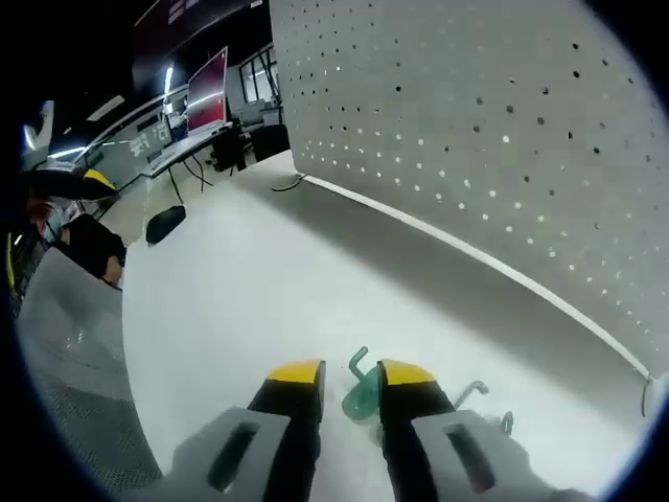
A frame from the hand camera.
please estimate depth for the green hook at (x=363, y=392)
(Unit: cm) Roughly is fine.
The camera is 13 centimetres from the green hook at (x=363, y=392).
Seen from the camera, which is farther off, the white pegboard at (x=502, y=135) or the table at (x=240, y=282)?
Farther: the table
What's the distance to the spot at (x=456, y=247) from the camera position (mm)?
Close to 221 millimetres.
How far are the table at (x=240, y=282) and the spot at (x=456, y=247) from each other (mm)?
I get 233 millimetres.
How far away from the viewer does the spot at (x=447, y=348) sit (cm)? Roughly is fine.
I'd say 15 centimetres.
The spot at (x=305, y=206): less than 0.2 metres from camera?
nope
